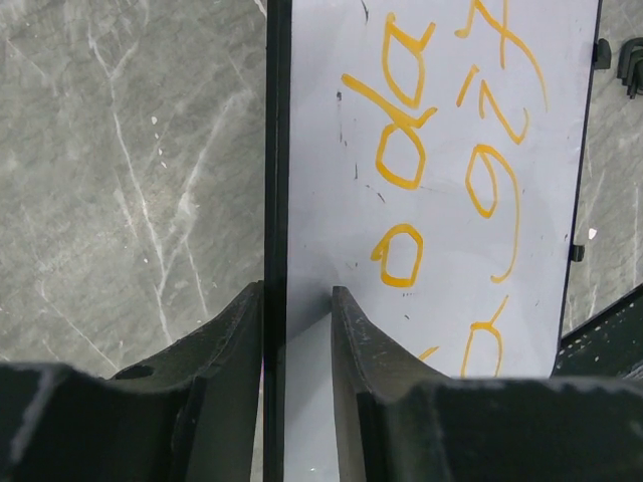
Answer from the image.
> What distance separates the spot at pixel (133,262) from the camera, in mm? No need to be exact.
297
> Check whether the distance from the camera to the spot at pixel (252,80) exceeds 430 millimetres. Write 1 for yes and 0 for no.
0
> I'd like to know which is nearer the camera: the spot at pixel (47,140) or the spot at pixel (636,325).
spot at pixel (47,140)
> Depth estimate for the spot at pixel (154,270), please. Report lengths in mm. No need to be exact.
301
